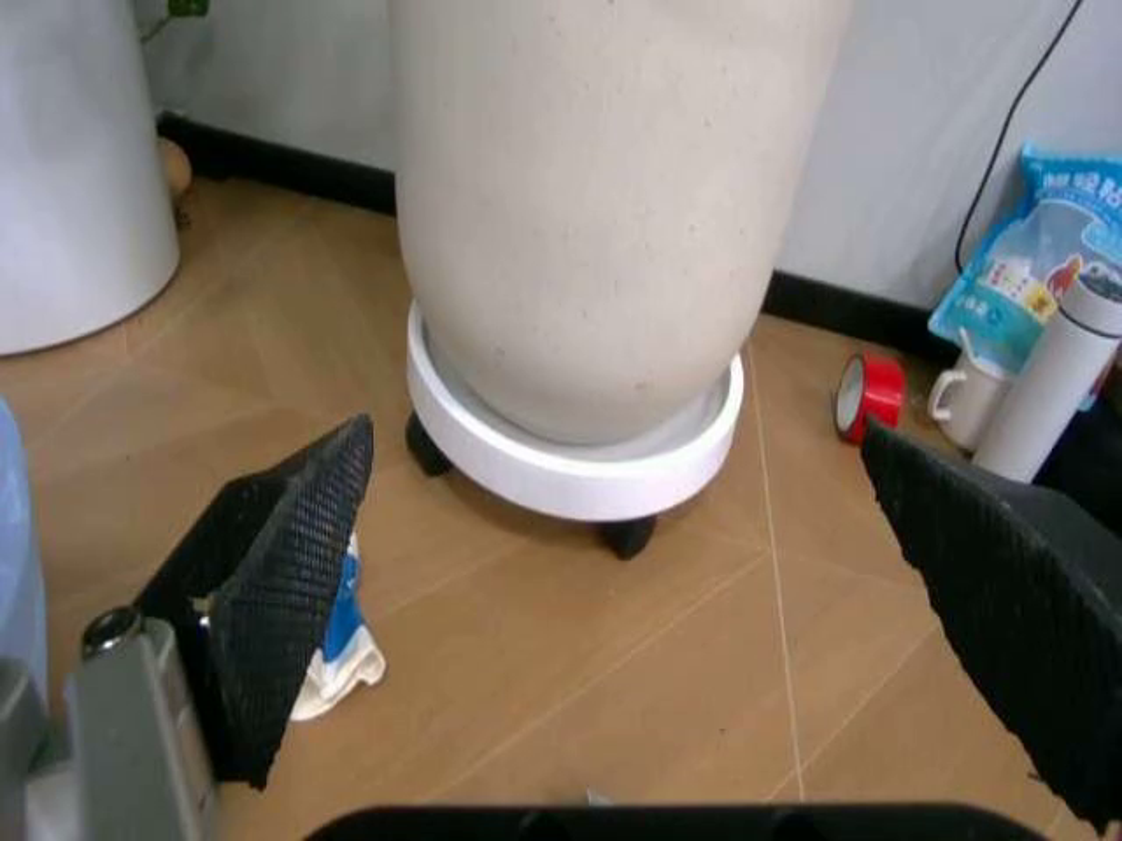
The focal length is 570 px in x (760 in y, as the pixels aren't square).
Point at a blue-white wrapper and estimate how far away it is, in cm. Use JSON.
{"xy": [340, 636], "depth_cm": 47.1}
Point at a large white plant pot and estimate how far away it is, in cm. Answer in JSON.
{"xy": [596, 230], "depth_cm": 42.1}
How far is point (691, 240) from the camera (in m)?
0.43
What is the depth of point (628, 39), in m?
0.36
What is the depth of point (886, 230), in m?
0.91
